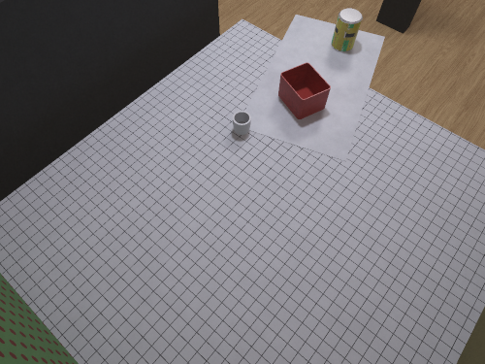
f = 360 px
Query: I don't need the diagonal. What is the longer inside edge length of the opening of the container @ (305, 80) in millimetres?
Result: about 113 mm
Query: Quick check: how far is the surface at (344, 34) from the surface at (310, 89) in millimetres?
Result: about 218 mm
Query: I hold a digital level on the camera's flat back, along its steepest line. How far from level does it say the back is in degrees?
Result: about 30 deg
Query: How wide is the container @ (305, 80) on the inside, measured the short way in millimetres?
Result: about 93 mm
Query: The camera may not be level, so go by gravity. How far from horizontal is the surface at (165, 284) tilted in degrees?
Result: about 0 deg
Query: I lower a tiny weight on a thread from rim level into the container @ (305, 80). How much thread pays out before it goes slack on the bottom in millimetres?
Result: about 79 mm
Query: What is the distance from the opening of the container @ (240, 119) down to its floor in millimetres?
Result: about 38 mm
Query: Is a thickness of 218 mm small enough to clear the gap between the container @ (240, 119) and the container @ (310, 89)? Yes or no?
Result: no
